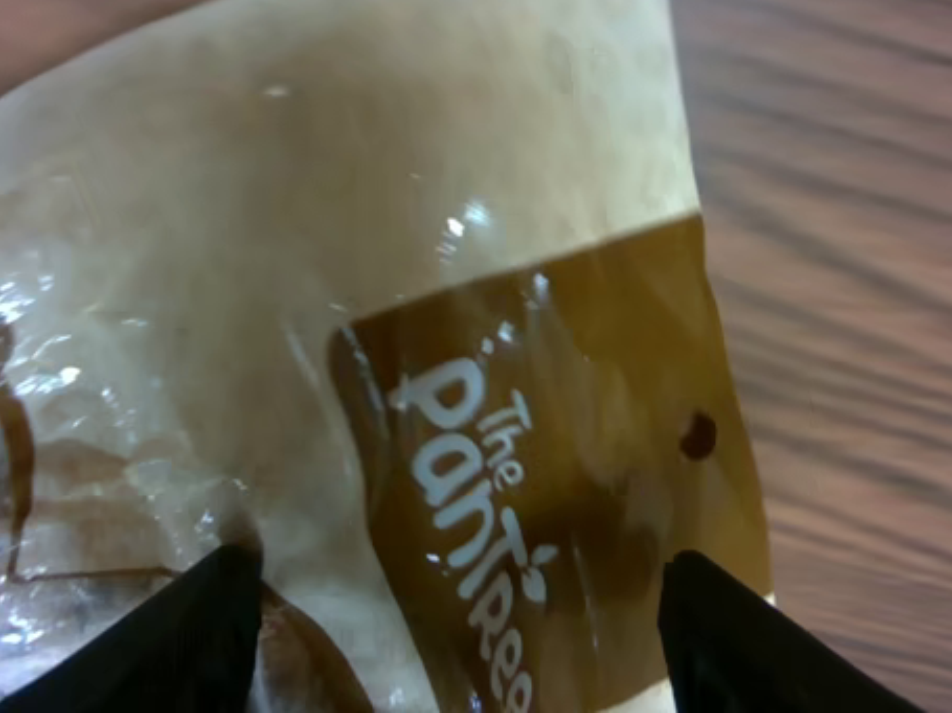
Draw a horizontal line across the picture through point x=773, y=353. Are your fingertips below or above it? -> below
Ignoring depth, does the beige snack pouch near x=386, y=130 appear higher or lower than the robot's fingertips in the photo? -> higher
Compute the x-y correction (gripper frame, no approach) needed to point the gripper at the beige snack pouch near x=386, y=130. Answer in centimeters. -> 1.1 cm left and 5.8 cm up
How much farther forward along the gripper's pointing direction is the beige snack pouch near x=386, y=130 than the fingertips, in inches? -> 1.0 in
